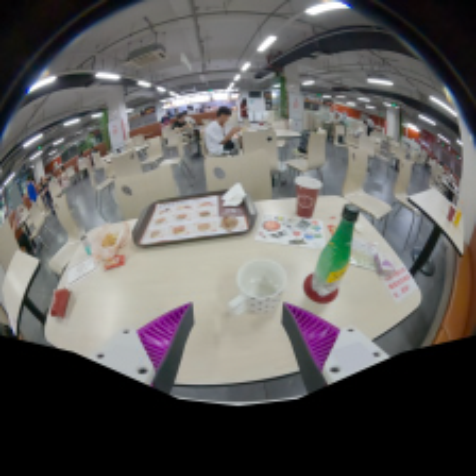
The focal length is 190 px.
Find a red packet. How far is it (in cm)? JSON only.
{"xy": [117, 262], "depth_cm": 47.7}
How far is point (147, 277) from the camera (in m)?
0.443
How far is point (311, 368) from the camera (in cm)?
7.0
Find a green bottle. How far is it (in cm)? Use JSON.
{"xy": [334, 260], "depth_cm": 28.6}
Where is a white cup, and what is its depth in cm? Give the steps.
Location: (262, 285)
Opposite edges: (252, 310), (267, 261)
Size in the image = sqrt((267 - 252)^2 + (310 - 261)^2) = 51 px
Real size ≈ 10.4 cm
Distance from the camera = focal length * real size / size in the image = 190 * 10.4 / 51 = 38.7 cm
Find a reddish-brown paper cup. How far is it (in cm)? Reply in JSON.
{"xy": [309, 190], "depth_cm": 53.1}
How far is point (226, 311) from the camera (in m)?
0.365
